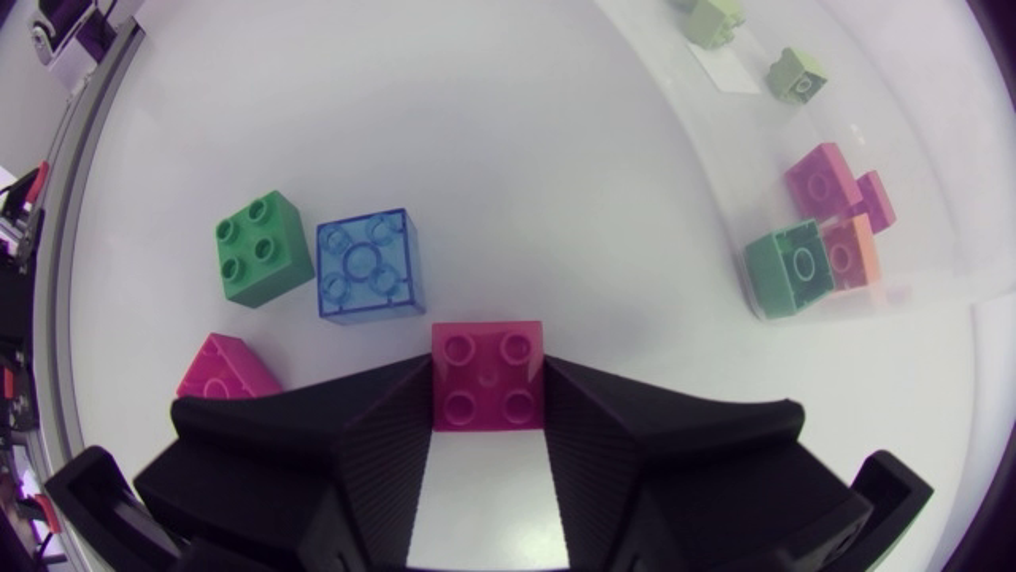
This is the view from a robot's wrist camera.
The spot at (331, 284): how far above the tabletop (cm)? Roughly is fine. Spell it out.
two centimetres
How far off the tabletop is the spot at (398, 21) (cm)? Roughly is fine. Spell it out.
zero centimetres
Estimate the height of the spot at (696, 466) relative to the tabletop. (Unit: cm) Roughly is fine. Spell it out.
eight centimetres
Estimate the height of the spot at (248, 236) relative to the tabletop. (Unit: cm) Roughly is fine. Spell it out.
two centimetres
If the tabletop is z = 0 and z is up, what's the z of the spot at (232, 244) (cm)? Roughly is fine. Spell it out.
two centimetres
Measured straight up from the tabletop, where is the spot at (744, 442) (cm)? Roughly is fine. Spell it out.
eight centimetres
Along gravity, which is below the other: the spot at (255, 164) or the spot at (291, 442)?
the spot at (255, 164)
